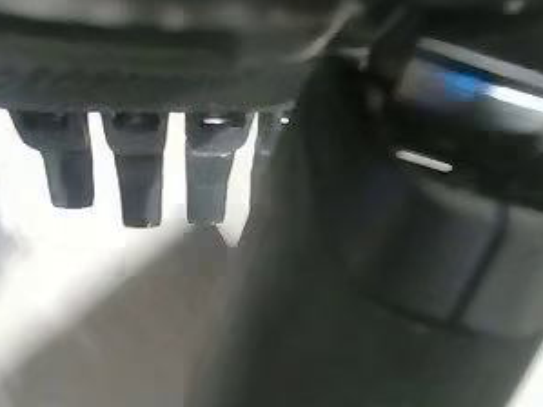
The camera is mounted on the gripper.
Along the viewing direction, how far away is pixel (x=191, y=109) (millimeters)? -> Pixel (x=191, y=109) sits about 76 mm away.
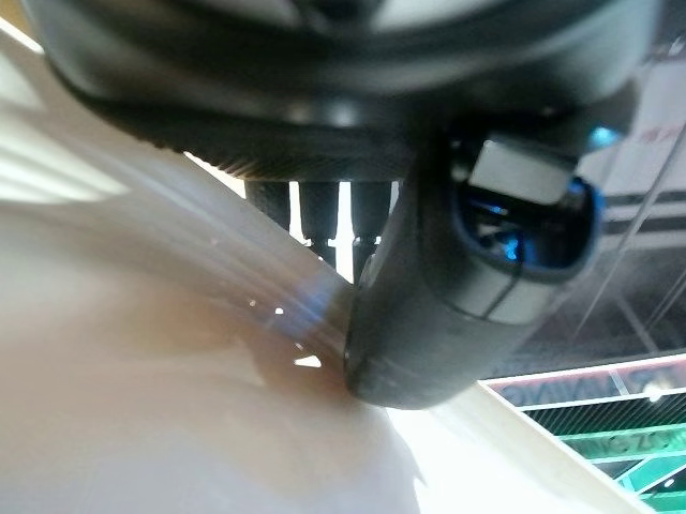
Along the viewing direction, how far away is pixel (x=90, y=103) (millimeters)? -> Pixel (x=90, y=103) sits about 55 mm away.
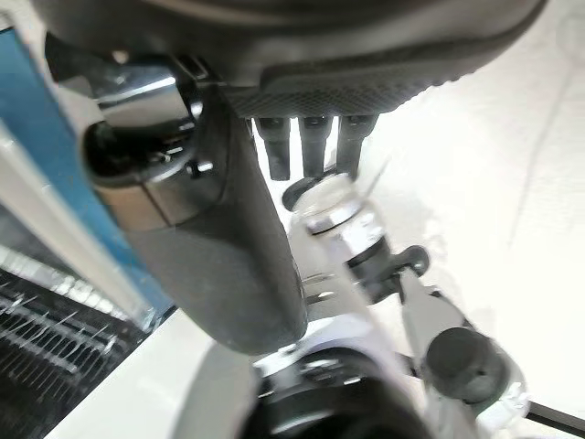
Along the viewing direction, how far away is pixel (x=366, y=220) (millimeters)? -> Pixel (x=366, y=220) sits about 326 mm away.
